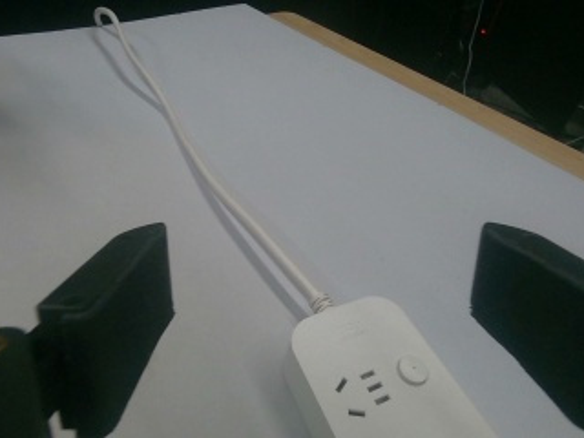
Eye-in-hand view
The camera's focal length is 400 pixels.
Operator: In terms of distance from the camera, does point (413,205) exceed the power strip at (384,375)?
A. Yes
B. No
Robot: A.
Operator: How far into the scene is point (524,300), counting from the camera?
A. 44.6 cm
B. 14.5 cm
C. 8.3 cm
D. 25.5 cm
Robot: C.
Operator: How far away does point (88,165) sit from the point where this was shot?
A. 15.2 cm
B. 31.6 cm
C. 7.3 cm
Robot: B.
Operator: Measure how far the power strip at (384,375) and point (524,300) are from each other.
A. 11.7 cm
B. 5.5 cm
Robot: A.
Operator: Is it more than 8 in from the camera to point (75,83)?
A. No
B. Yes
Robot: B.
